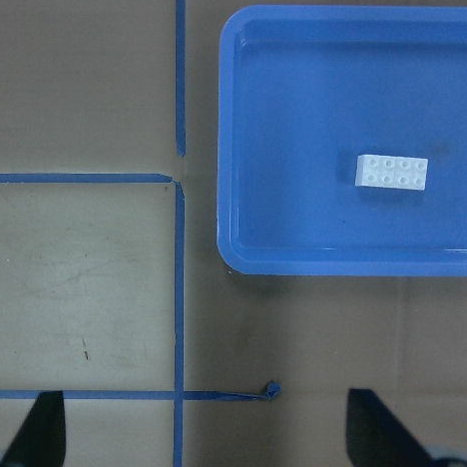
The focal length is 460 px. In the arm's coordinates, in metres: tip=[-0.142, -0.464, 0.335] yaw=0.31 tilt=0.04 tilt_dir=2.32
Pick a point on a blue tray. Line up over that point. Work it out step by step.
Blue tray: pixel (327, 85)
Where the gripper would land: (189, 259)
Offset right in the image ≈ 0.147 m
Offset up in the image ≈ 0.183 m
Image right, in the arm's axes = (cos(yaw), sin(yaw)) = (cos(0.31), sin(0.31)) = (0.952, 0.305)
Image up, in the arm's axes = (-sin(yaw), cos(yaw)) = (-0.305, 0.952)
Move = offset right · image right + offset up · image up = 0.147 · (0.952, 0.305) + 0.183 · (-0.305, 0.952) = (0.084, 0.219) m
New position = tip + move = (-0.142, -0.464) + (0.084, 0.219) = (-0.058, -0.245) m
Distance to move = √(0.084² + 0.219²) = 0.235 m
Lined up to begin with (within 0.02 m)? 0.235 ≥ 0.02, so no
